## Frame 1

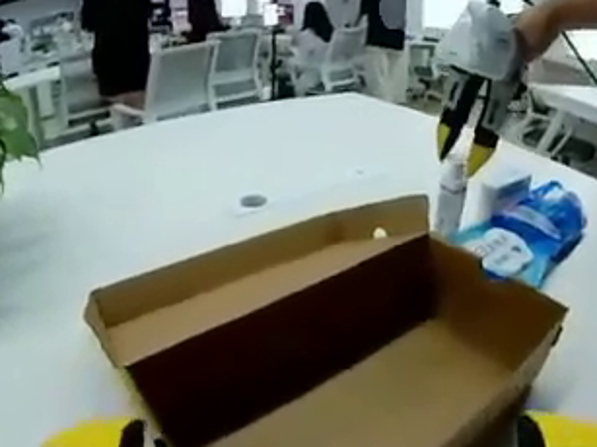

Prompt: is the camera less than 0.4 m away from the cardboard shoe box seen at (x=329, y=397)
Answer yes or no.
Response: Yes

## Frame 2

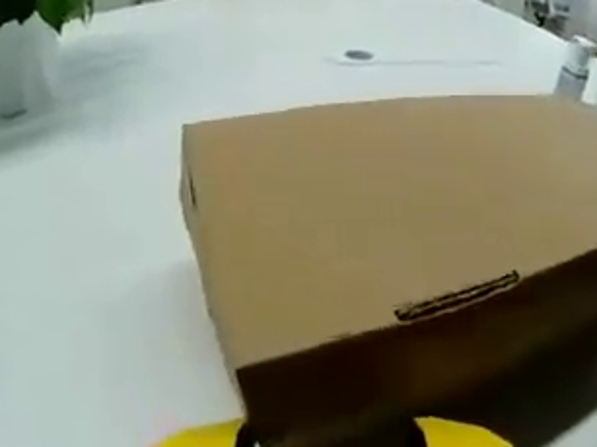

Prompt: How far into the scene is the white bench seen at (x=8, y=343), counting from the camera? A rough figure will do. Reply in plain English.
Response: I'd estimate 0.2 m.

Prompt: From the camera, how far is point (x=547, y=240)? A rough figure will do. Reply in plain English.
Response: Its depth is about 0.1 m.

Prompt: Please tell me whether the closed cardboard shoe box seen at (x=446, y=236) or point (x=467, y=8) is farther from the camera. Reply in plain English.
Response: I'd go with point (x=467, y=8).

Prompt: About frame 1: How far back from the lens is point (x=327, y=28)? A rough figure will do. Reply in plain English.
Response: 3.1 m.

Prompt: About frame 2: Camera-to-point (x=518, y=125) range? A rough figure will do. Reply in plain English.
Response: Around 0.2 m.

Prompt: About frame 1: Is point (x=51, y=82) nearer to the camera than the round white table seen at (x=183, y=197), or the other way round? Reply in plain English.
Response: The round white table seen at (x=183, y=197), it seems.

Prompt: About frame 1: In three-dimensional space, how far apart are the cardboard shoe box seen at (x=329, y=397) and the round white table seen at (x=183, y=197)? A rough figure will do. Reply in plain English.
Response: About 0.4 m.

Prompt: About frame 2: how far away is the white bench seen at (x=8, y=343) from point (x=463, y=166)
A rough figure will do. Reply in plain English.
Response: Roughly 0.3 m in a straight line.

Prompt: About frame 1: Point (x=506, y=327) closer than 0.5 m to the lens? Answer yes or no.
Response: Yes

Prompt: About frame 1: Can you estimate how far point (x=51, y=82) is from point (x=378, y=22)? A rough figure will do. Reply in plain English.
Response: Best guess: 2.7 m.

